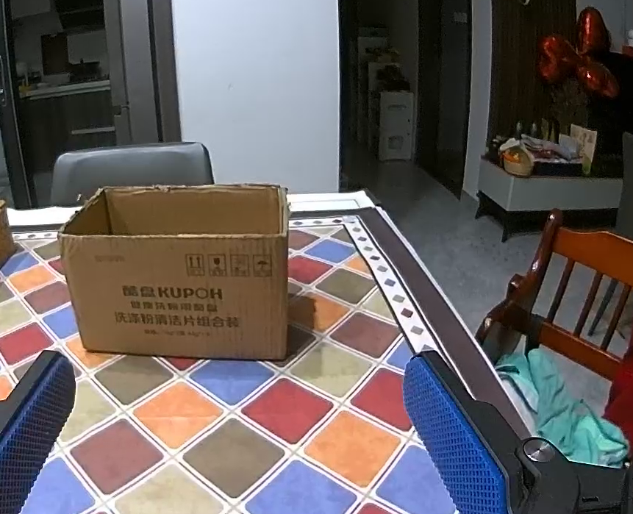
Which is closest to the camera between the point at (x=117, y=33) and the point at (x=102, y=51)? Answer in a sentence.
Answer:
The point at (x=117, y=33) is nearer the lens.
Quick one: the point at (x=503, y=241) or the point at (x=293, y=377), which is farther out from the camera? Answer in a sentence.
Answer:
It would be the point at (x=503, y=241).
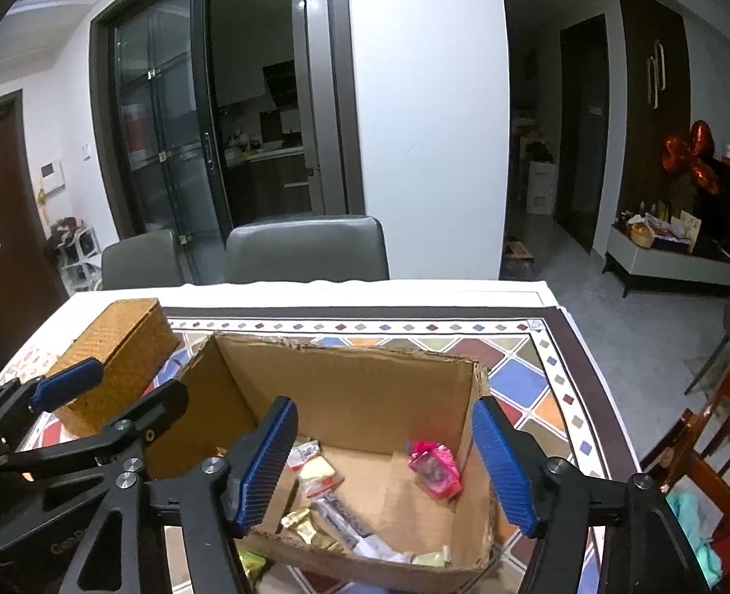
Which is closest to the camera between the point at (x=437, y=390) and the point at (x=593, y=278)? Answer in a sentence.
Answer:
The point at (x=437, y=390) is nearer the lens.
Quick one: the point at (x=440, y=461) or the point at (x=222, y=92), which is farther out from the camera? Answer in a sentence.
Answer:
It would be the point at (x=222, y=92).
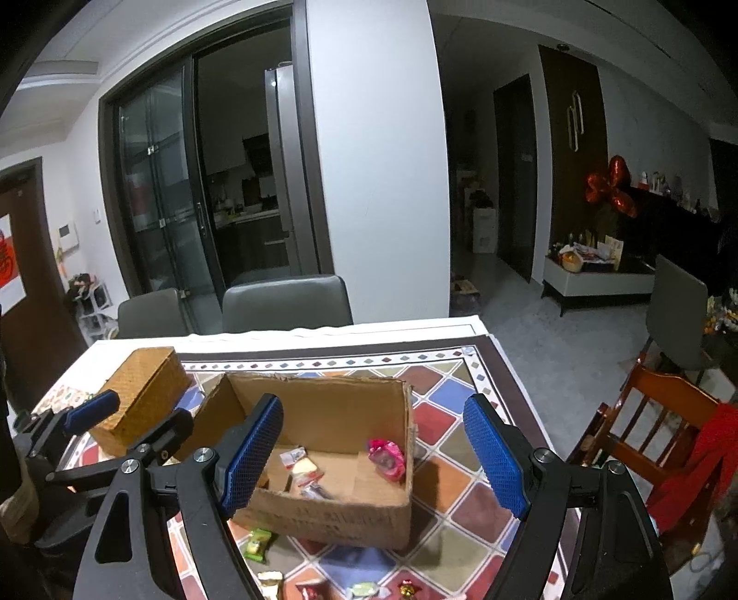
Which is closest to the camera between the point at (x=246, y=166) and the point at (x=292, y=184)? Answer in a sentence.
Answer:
The point at (x=292, y=184) is nearer the lens.
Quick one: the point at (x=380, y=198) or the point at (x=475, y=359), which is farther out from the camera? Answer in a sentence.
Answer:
It would be the point at (x=380, y=198).
